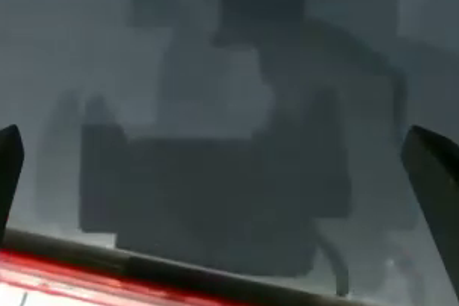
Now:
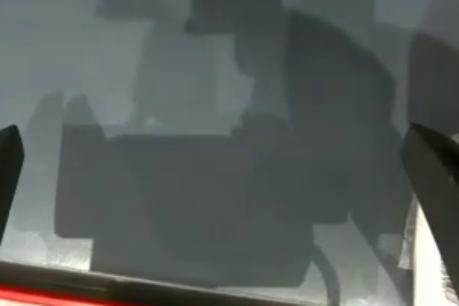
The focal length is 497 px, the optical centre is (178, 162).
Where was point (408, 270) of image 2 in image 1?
out of view
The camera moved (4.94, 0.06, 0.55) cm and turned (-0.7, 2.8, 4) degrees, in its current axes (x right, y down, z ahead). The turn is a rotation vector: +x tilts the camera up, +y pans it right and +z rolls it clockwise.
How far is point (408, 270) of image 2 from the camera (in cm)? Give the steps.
Match in image 1: out of view, so can't triangulate
Estimated depth ≈ 16.8 cm
